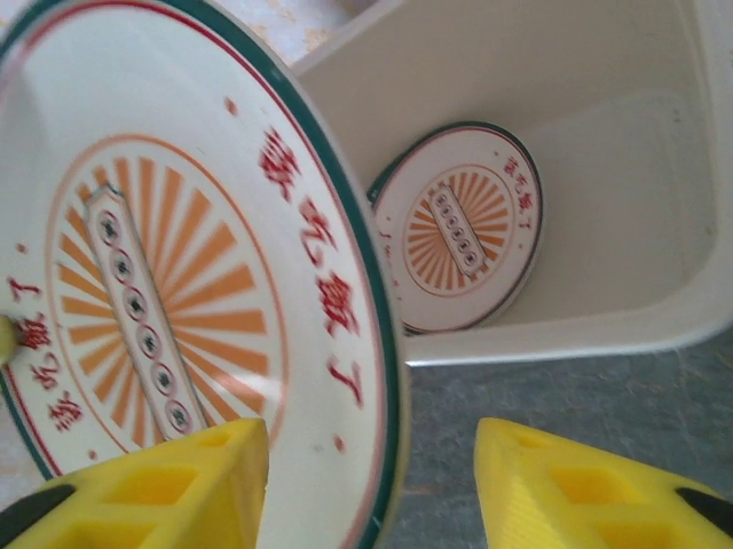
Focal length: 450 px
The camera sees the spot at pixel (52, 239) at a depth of 0.159 m.
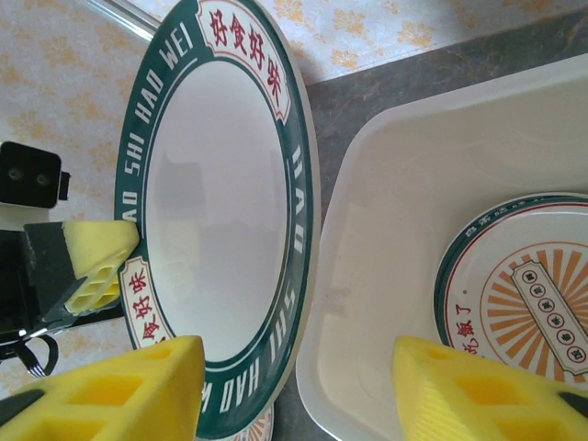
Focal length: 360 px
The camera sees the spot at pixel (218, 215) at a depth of 0.170 m.
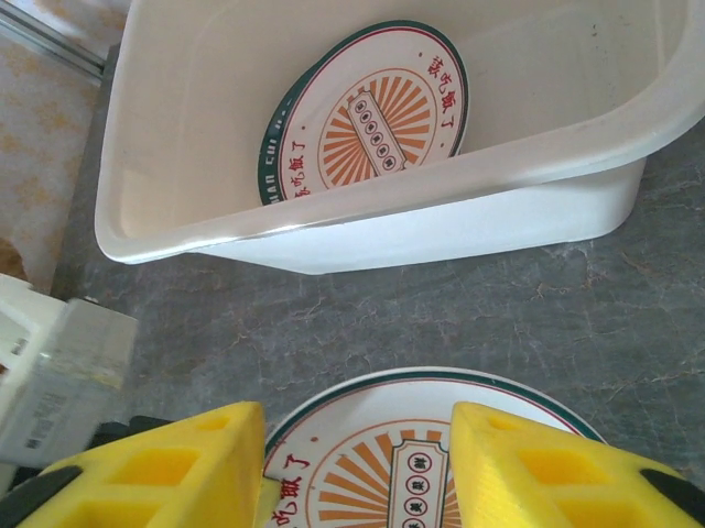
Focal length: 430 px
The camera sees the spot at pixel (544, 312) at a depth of 0.290 m.
